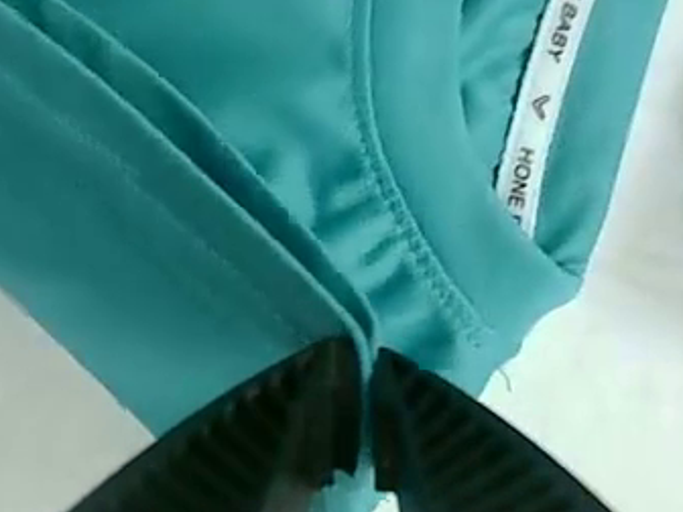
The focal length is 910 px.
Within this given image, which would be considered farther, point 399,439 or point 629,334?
point 629,334

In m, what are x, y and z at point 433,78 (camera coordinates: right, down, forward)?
(0.019, -0.037, 0.186)

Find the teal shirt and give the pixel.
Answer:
[143, 57]

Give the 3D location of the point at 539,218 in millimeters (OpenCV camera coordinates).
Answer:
(43, -8, 195)

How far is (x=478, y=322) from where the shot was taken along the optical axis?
0.619ft

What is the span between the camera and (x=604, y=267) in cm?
20.3

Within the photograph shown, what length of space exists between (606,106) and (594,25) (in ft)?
0.06

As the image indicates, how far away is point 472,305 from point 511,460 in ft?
0.27

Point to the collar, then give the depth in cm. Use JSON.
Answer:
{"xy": [549, 78], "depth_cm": 19.6}

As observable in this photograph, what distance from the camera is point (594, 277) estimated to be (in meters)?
0.20

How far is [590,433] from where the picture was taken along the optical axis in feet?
0.68

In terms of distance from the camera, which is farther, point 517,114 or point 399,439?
point 517,114

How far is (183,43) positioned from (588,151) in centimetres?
8.8

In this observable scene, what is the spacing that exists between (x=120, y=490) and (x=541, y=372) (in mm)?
125

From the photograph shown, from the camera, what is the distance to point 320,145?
185 mm

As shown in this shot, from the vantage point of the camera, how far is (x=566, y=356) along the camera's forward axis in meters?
0.20

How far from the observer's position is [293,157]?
0.604 ft

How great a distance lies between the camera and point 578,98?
0.646 feet
